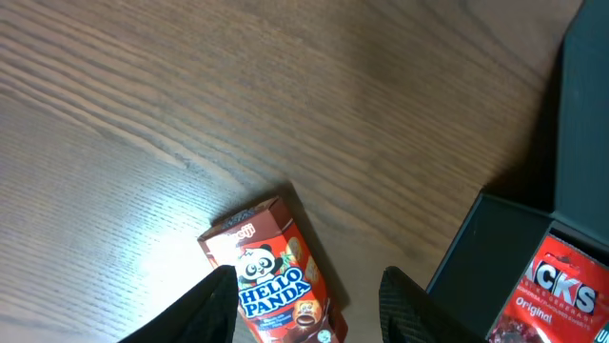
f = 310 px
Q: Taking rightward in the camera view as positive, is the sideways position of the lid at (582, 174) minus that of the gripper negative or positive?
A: positive
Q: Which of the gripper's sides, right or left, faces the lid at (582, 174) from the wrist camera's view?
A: right
